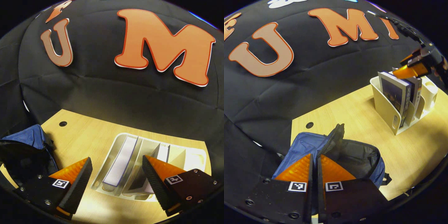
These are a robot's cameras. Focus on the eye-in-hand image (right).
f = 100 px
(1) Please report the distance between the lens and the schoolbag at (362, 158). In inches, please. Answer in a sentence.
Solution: The schoolbag at (362, 158) has a depth from the camera of 12.8 in.
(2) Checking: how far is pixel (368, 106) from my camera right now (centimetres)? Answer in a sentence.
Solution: The depth of pixel (368, 106) is 59.6 cm.
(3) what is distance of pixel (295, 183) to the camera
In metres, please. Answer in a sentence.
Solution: Measured from the camera, pixel (295, 183) is 0.058 m away.
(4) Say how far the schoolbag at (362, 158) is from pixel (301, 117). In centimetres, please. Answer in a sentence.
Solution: The distance of the schoolbag at (362, 158) from pixel (301, 117) is about 56.1 cm.
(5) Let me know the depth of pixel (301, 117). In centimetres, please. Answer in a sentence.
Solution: Measured from the camera, pixel (301, 117) is 72.1 cm away.
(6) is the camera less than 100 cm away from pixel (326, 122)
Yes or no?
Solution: Yes.
